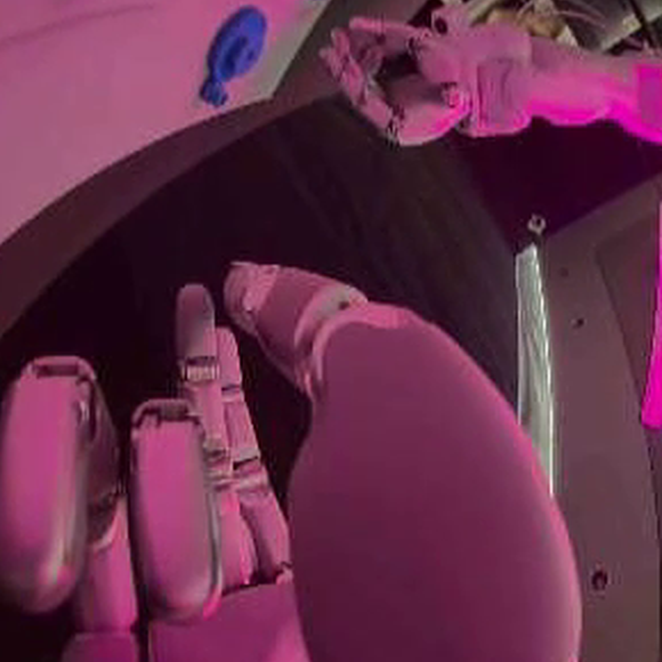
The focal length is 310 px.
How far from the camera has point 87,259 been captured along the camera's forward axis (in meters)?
0.233

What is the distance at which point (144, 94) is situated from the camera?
0.576ft

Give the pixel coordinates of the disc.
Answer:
(240, 42)

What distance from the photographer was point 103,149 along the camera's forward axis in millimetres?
174

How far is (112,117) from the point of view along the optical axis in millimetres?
161

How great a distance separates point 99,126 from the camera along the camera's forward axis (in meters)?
0.155

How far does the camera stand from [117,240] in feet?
0.838

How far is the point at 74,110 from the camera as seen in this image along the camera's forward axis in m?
0.126
